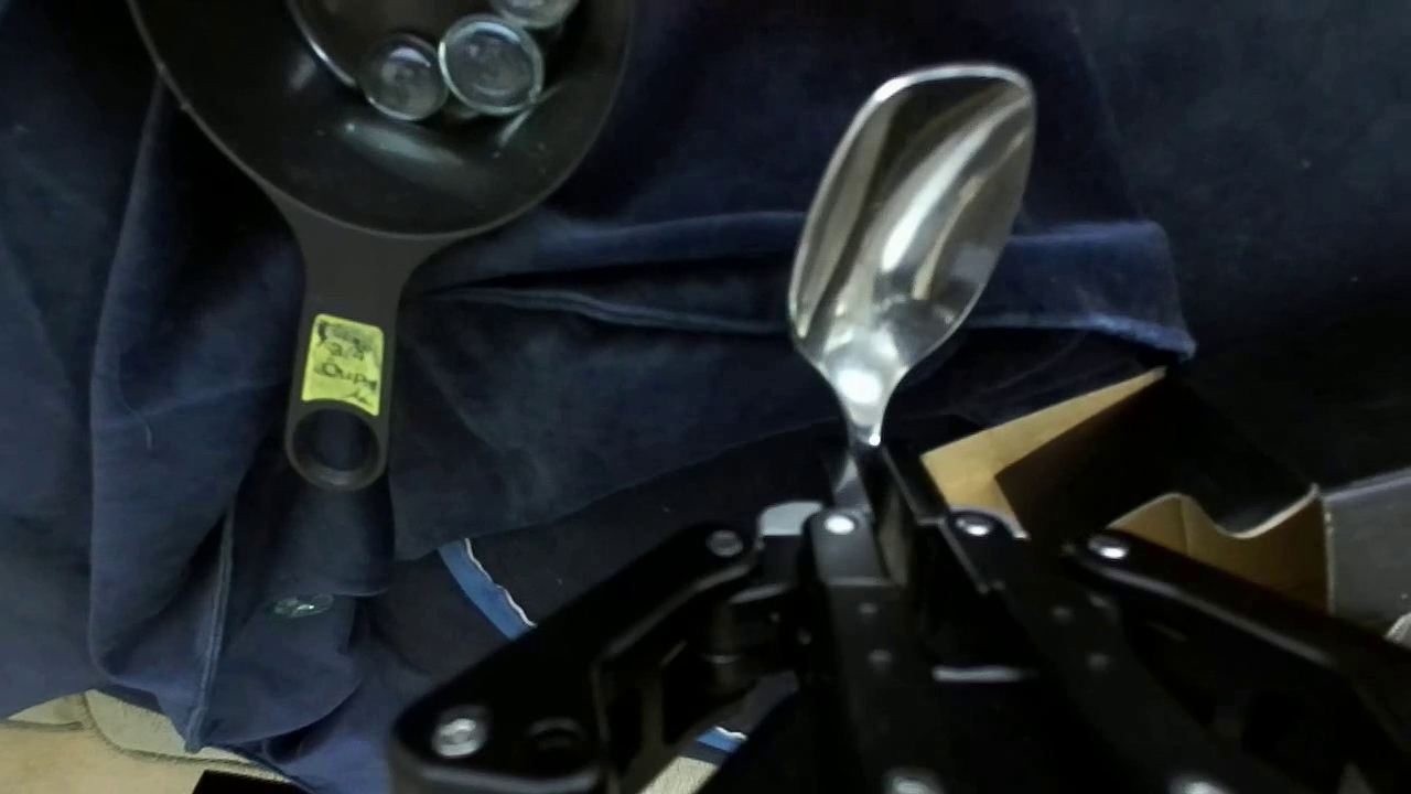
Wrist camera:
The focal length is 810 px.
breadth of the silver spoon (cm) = 4
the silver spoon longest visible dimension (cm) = 6
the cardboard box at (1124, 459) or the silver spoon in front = silver spoon
